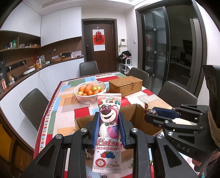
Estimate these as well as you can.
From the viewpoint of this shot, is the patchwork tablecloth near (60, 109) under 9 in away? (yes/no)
no
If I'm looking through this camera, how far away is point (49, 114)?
I'd say 44.7 cm.
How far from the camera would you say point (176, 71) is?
236.2 cm.
